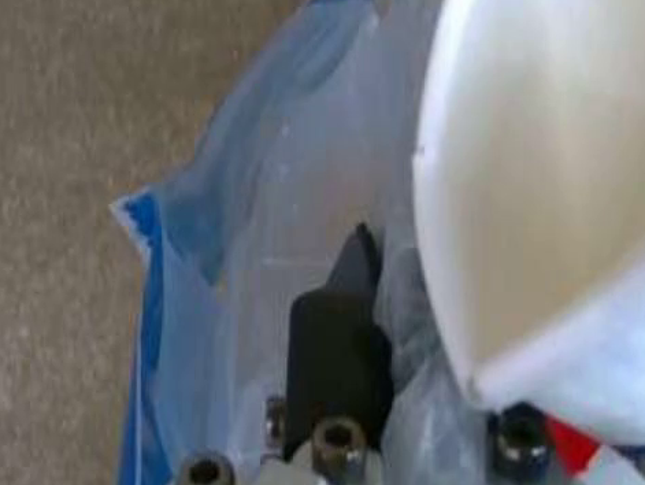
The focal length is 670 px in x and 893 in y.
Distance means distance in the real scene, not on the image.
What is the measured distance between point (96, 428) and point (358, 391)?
0.33 meters

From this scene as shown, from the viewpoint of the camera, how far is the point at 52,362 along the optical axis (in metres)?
0.40

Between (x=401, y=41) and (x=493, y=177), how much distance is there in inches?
1.59

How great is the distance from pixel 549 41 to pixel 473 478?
0.204 feet

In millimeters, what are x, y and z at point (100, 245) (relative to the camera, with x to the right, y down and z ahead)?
(-143, 2, 431)

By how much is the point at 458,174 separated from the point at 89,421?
34.1 cm

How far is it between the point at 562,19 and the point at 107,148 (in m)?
0.38

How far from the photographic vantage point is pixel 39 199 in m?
0.43

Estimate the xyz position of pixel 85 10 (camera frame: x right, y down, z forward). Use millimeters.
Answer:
(-167, -122, 476)

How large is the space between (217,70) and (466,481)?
0.42 metres

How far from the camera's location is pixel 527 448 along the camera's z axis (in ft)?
0.32

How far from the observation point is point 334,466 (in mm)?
98

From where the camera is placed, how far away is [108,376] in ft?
1.35

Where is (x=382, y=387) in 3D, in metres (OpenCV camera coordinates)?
(0.010, 0.018, 0.113)

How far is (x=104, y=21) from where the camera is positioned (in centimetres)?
47.7

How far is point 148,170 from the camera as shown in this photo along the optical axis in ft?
1.49

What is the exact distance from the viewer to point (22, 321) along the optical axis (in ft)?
1.33

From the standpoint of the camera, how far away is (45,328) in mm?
408
